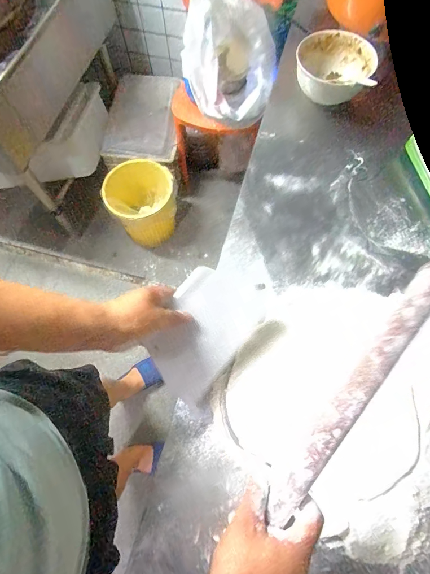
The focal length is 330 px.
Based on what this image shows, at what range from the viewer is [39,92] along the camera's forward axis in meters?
1.026

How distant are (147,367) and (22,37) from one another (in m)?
1.104

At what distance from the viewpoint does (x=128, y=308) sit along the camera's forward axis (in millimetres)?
397

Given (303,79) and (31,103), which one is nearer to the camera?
(303,79)

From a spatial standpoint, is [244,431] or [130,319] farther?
[244,431]

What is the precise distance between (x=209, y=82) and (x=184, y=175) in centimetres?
55.8

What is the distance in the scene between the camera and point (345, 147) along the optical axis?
66.6 centimetres

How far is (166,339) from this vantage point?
1.523 feet

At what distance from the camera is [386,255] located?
590mm

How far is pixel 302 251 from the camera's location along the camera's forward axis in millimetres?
591

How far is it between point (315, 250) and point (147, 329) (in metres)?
0.346

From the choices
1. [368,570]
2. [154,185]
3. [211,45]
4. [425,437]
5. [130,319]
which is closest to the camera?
[130,319]

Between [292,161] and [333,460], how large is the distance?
21.29 inches

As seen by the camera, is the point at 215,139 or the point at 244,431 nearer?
the point at 244,431

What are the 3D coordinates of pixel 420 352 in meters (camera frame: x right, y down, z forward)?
(0.320, 0.102, 0.509)

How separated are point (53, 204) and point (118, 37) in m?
0.745

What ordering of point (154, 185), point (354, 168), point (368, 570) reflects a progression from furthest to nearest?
point (154, 185), point (354, 168), point (368, 570)

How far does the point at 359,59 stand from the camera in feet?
2.232

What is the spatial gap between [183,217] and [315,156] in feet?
3.178

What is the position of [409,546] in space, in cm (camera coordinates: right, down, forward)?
(25.8, 34.2, 43.2)

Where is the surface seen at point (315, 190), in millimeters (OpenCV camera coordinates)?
(197, -191, 643)

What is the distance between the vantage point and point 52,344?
0.362 meters

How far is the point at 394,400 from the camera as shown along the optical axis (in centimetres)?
50.0
